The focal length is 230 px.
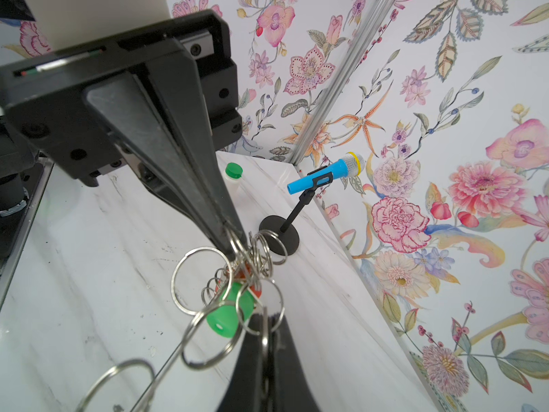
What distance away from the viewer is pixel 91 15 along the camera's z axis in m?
0.089

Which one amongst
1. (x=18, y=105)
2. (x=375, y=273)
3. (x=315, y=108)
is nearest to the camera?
(x=18, y=105)

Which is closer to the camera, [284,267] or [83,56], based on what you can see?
[83,56]

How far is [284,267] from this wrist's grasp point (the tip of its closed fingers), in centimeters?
47.5

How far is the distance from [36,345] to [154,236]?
8.28 inches

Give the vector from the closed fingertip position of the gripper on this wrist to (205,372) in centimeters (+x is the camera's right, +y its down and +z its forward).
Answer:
(-10.1, 18.8, 25.9)

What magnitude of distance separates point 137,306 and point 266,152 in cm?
67.9

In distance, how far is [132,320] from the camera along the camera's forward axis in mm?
352

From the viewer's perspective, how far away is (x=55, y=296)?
32.8cm

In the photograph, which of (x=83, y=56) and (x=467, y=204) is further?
(x=467, y=204)

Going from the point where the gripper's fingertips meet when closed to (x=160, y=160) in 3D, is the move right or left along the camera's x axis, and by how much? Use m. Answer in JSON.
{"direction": "left", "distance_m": 0.039}

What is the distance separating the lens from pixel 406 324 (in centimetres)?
61.1

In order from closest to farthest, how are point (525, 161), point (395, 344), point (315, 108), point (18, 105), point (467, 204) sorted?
point (18, 105)
point (525, 161)
point (467, 204)
point (395, 344)
point (315, 108)

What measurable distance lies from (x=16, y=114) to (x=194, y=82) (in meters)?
0.064

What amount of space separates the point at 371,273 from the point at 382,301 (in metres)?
0.071

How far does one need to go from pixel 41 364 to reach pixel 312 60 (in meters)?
0.859

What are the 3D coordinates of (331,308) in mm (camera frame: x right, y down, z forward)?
(130, 220, 546)

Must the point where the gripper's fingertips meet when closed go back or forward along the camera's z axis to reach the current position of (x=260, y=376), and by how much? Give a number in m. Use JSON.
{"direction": "back", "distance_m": 0.030}

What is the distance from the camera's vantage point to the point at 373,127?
701 millimetres

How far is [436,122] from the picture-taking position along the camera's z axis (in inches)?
22.34

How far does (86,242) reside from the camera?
393 mm

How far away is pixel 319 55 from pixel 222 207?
78.5cm

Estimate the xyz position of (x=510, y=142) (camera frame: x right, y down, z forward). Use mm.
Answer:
(460, -117, 464)

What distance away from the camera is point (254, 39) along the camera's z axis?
623 mm

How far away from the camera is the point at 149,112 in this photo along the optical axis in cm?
8.7

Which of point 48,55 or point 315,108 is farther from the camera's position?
point 315,108

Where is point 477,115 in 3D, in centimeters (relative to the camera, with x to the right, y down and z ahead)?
(43.6, -18.3, 50.6)
